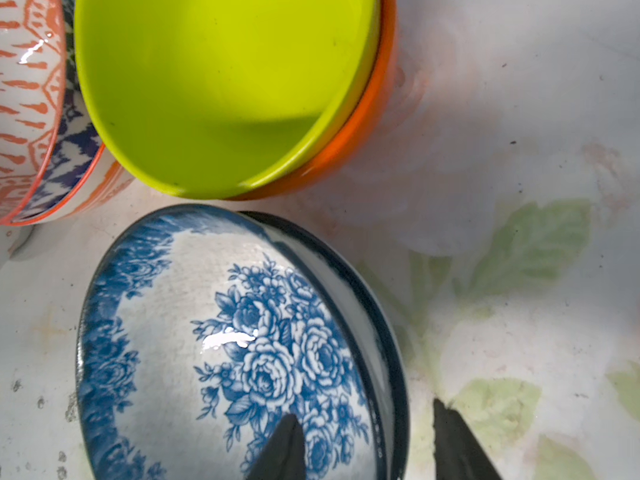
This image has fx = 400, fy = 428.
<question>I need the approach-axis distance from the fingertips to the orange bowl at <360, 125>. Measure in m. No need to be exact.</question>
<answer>The orange bowl at <360, 125>: 0.06 metres.</answer>
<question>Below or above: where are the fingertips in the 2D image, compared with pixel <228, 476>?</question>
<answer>The fingertips appear above pixel <228, 476> in the 2D image.</answer>
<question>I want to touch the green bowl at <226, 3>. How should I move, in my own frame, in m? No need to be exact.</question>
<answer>0.05 metres to the left, 0.08 metres up and 0.11 metres forward, relative to the hand.</answer>
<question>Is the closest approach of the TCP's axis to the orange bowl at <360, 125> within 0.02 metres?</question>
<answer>No</answer>
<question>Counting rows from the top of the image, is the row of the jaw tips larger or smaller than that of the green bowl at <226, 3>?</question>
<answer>The row number is larger for the jaw tips.</answer>
